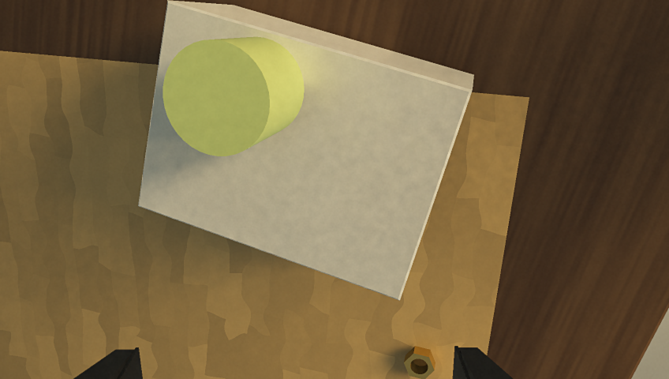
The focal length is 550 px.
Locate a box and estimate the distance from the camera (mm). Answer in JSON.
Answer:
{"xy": [325, 163], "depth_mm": 194}

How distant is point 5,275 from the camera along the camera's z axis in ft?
1.058

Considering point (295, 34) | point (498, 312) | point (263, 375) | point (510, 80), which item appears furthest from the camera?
point (263, 375)

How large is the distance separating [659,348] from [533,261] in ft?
3.855

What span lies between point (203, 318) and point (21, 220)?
11.7 cm

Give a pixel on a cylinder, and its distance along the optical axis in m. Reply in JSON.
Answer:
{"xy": [232, 93], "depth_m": 0.159}

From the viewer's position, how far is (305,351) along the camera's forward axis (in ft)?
0.939

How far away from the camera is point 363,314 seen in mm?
272

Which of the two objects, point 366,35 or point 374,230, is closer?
point 374,230

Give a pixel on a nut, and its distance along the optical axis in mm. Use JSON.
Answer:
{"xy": [416, 369], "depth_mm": 269}

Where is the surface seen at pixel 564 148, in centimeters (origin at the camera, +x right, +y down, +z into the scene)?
(9.5, -1.7, 22.7)

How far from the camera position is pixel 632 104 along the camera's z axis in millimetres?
217

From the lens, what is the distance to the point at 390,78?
0.180 meters

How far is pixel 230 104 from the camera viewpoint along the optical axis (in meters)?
0.160

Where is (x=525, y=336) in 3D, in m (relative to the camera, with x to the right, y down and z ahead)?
(0.088, 0.068, 0.255)

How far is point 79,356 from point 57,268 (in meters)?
0.057

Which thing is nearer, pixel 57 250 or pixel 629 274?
pixel 629 274

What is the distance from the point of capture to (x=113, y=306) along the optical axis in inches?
12.17

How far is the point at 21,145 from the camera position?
0.963 ft
